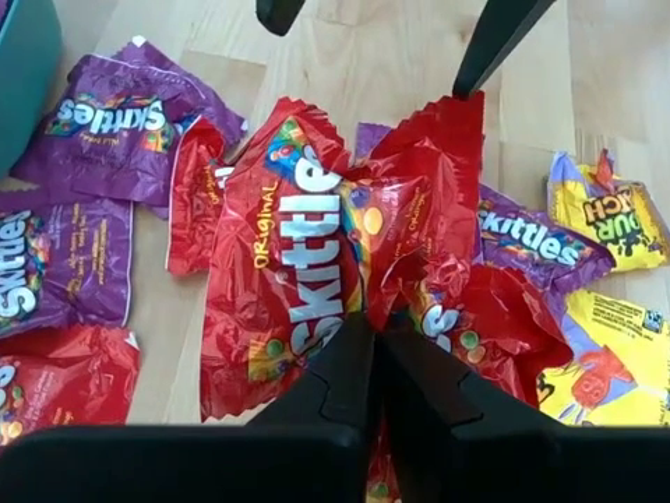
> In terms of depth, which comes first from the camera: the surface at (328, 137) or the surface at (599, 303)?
the surface at (328, 137)
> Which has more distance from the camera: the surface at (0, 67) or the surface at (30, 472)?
the surface at (0, 67)
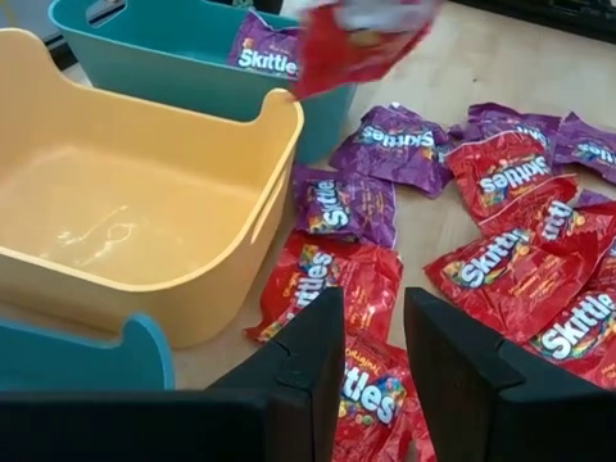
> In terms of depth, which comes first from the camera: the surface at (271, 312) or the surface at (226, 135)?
the surface at (271, 312)
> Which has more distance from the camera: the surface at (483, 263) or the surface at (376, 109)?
the surface at (376, 109)
